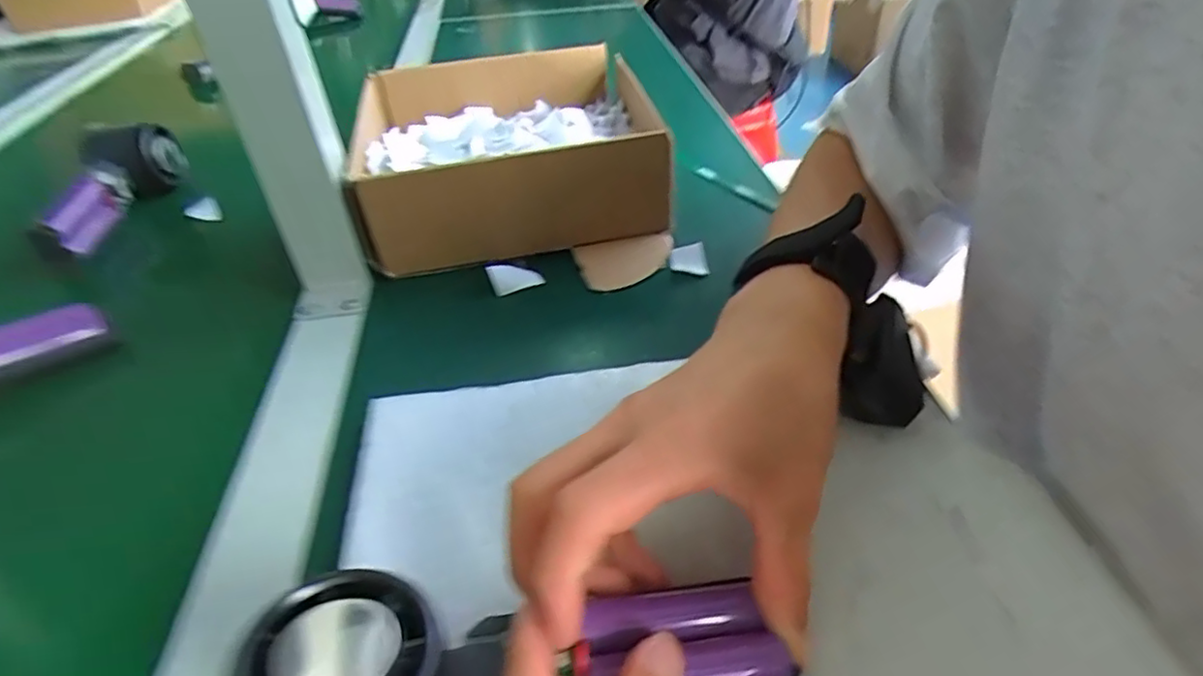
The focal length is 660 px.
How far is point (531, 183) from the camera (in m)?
0.46
